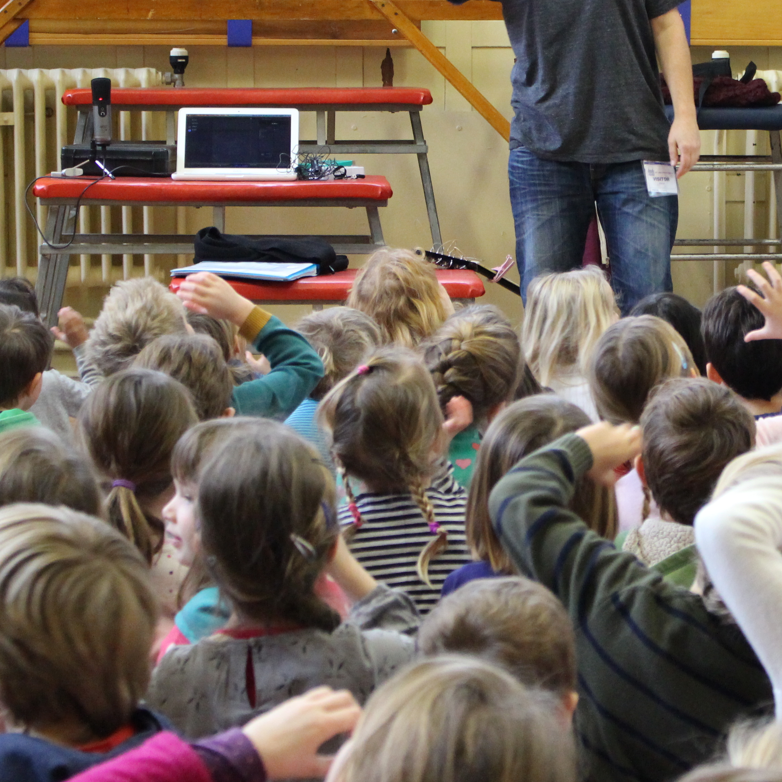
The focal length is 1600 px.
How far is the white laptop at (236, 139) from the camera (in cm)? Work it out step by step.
Endpoints: (177, 143), (299, 143)
True size ≈ 35.1 cm
Size in the image = 299 - 177 = 122 px
Distance from the camera = focal length × true size / size in the image = 1600 × 35.1 / 122 = 460.3 cm
